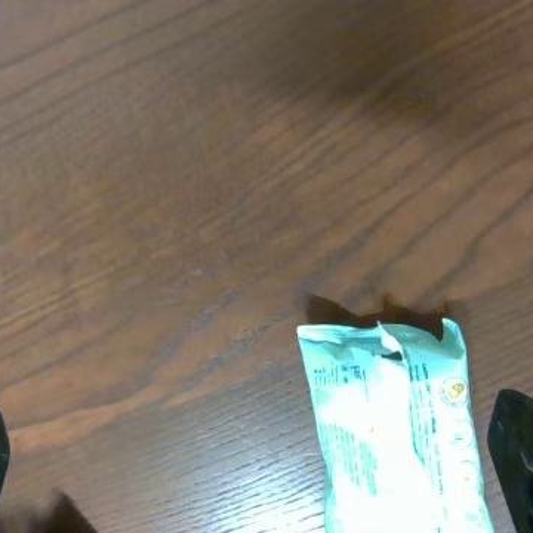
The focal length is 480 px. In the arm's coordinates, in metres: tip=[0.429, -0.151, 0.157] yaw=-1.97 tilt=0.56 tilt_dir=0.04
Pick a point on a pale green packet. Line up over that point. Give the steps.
Pale green packet: at (387, 375)
Where the gripper would land: (314, 356)
Gap right in the image ≈ 0.033 m
Gap up in the image ≈ -0.007 m
Image right, in the arm's axes = (cos(yaw), sin(yaw)) = (cos(-1.97), sin(-1.97)) = (-0.389, -0.921)
Image up, in the arm's axes = (-sin(yaw), cos(yaw)) = (0.921, -0.389)
Move = gap right × image right + gap up × image up = 0.033 × (-0.389, -0.921) + (-0.007) × (0.921, -0.389) = (-0.019, -0.028) m
New position = tip + move = (0.429, -0.151) + (-0.019, -0.028) = (0.410, -0.179) m
Distance to move = √((-0.019)² + (-0.028)²) = 0.034 m
Lined up before moving (within 0.02 m)? 0.034 ≥ 0.02, so no
